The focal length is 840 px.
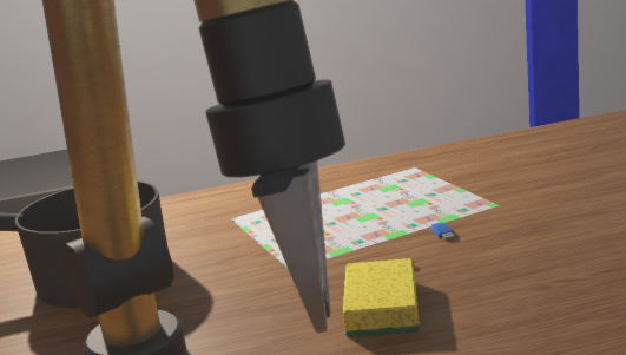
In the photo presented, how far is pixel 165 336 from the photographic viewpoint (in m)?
0.793

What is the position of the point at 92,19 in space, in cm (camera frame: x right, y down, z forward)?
(-17.2, -12.3, 65.7)

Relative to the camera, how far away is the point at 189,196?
1281mm

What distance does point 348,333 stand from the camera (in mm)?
816

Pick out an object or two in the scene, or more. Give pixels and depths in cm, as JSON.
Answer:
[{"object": "sponge", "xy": [380, 298], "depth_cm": 82.4}]

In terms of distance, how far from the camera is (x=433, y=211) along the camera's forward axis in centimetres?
109.8

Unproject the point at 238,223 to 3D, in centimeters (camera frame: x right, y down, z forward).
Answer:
(-10.1, 6.3, 114.6)

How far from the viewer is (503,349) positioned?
2.504 feet

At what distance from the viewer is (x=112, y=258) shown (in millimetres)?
753

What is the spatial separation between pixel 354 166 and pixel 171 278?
57.2 centimetres

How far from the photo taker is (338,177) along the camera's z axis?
4.186 feet

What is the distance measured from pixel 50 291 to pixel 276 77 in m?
0.613

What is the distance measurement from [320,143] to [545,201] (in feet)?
2.276

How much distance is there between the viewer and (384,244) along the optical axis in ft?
3.340

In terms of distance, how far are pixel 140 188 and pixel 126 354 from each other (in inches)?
13.16
